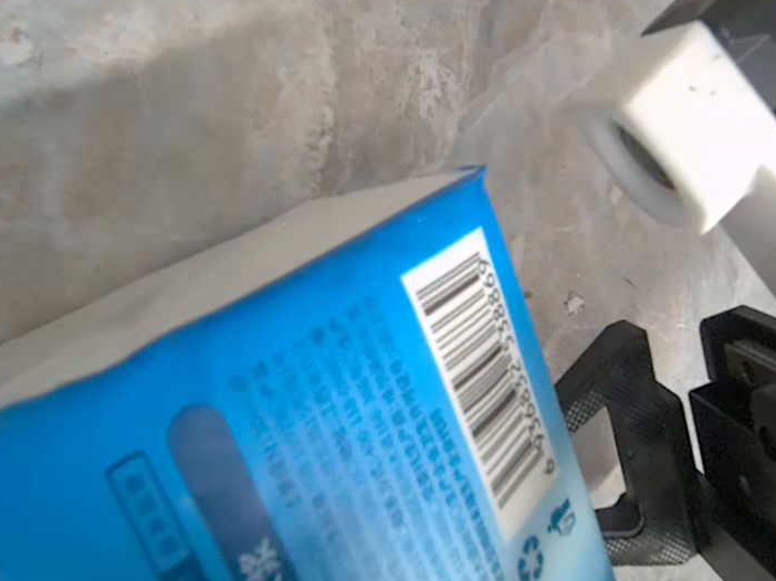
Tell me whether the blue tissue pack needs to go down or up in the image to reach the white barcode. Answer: Up.
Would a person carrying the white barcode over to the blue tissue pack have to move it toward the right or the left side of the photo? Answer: Left.
